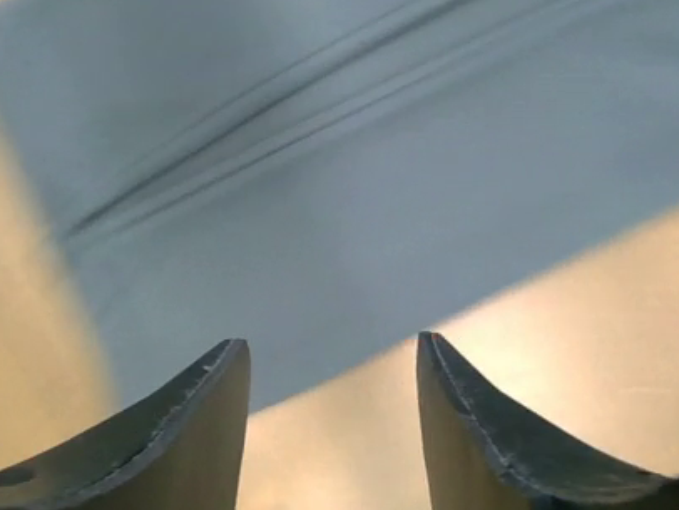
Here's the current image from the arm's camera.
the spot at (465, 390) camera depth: 11 cm
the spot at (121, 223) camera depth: 30 cm
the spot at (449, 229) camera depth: 29 cm
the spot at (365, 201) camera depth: 30 cm
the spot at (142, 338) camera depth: 31 cm
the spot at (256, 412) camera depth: 31 cm
